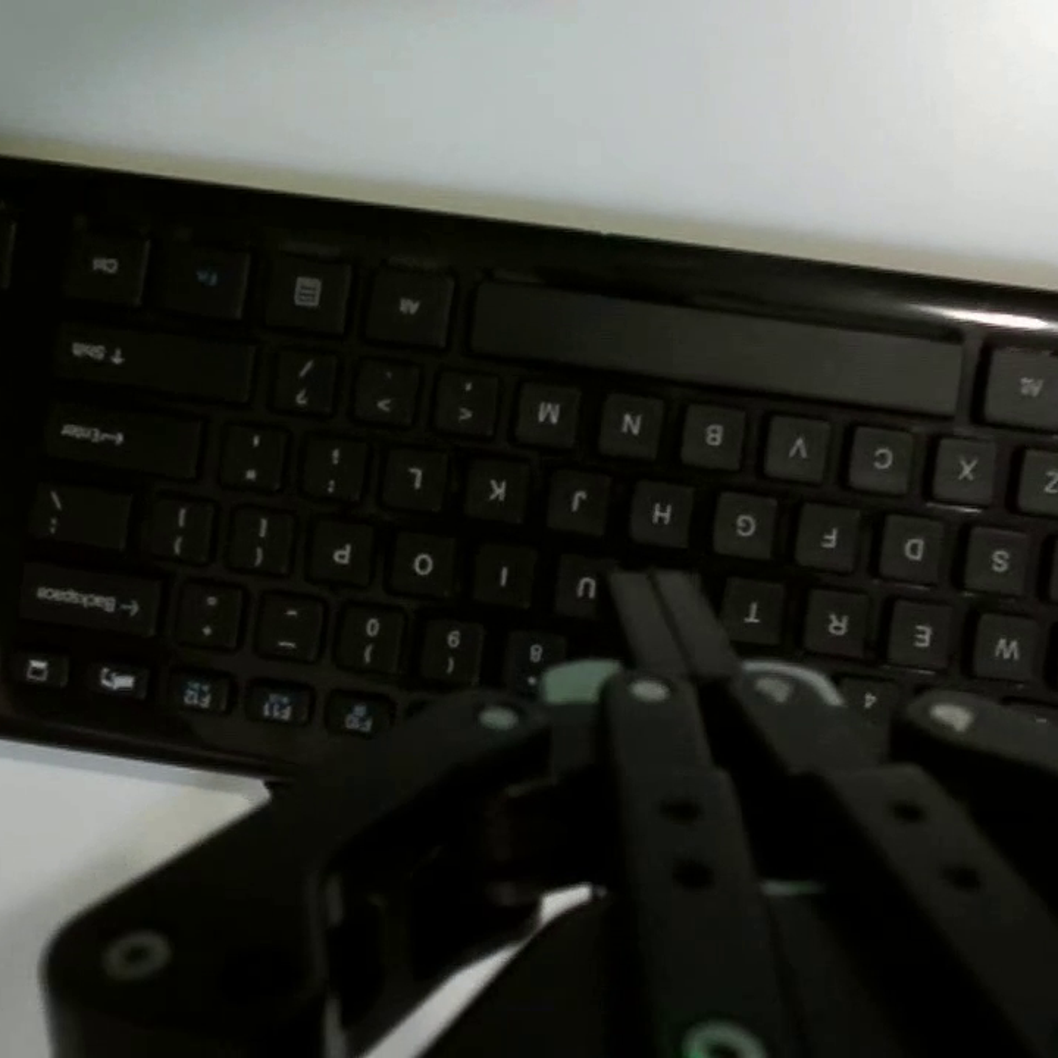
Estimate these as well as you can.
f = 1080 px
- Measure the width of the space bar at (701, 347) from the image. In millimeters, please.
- about 17 mm
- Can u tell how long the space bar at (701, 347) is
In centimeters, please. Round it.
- about 11 cm
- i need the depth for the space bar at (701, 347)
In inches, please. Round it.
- about 10 in
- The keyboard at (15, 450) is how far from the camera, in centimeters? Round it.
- about 25 cm
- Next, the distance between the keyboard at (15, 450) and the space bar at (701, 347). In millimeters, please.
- about 161 mm
